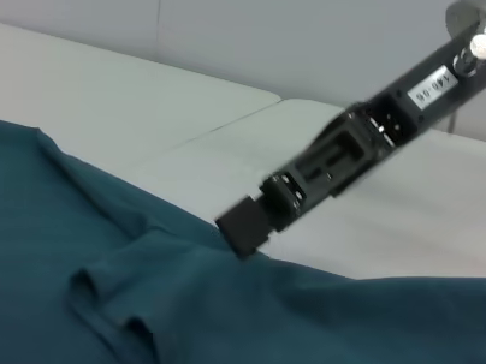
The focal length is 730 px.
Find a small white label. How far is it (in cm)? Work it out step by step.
Position in the image: (440, 82)
Opposite edges: (414, 101), (452, 73)
Size in pixels = √((452 − 414)² + (101 − 73)²) = 47 px
Real size ≈ 2.6 cm
Distance from the camera = focal length × real size ÷ size in pixels = 730 × 2.6 ÷ 47 = 40.4 cm
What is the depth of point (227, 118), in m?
0.756
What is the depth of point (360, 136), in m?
0.386
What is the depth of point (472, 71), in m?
0.393
